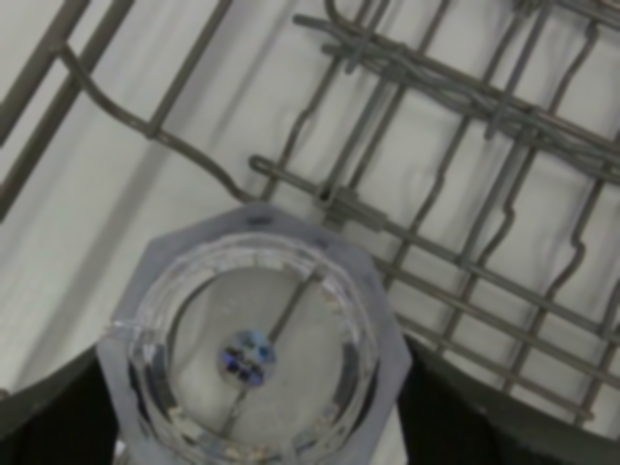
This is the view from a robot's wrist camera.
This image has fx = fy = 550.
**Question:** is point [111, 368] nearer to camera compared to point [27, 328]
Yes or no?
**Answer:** yes

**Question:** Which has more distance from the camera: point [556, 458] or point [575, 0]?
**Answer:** I'd go with point [575, 0].

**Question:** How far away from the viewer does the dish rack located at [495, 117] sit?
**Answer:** Roughly 8.7 in from the viewpoint.

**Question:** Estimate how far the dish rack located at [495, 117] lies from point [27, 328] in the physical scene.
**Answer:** About 7.8 in, straight-line.

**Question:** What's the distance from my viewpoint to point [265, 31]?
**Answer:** The depth is 9.2 in.

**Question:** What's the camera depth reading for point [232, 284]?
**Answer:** Close to 4.6 in.

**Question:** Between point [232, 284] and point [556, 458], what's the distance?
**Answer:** About 2.8 in apart.

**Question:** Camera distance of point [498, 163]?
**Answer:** 9.0 in from the camera.

